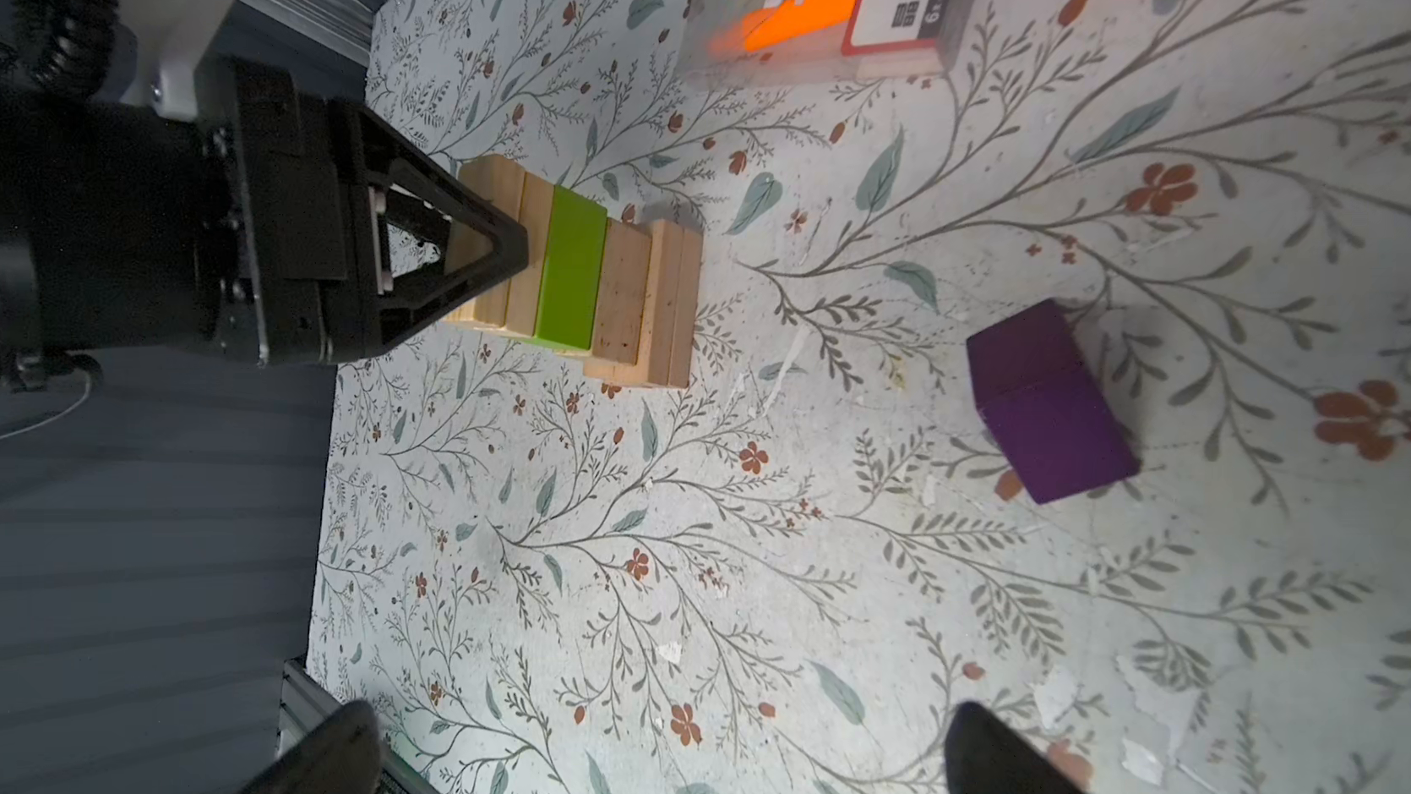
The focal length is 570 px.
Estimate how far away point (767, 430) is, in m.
0.256
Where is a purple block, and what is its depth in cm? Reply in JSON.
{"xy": [1039, 401], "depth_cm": 16.5}
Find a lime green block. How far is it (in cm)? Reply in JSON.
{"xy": [577, 227], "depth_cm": 24.1}
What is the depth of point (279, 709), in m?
0.662
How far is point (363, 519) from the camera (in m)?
0.548
